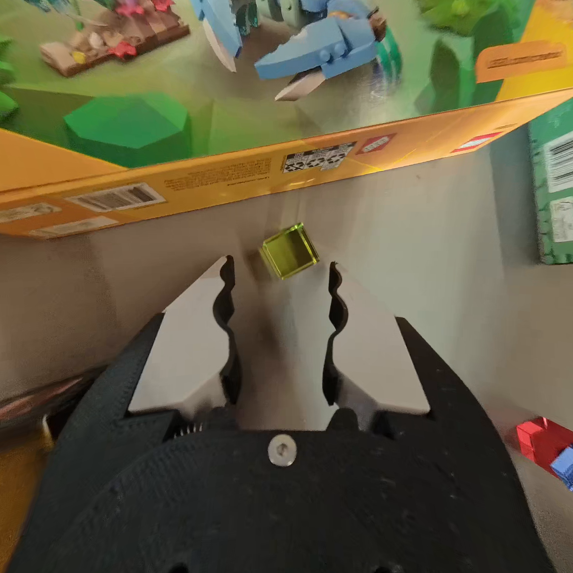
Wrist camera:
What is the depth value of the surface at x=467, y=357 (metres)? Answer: 0.176 metres
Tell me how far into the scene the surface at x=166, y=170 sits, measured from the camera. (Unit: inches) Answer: 3.7 inches
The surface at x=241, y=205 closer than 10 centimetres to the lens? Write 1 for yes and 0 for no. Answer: 0
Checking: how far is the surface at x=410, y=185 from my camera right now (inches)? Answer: 6.5 inches
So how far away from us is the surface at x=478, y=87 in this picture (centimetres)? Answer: 10.5 centimetres
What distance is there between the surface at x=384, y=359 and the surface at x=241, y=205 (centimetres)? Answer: 12.2 centimetres
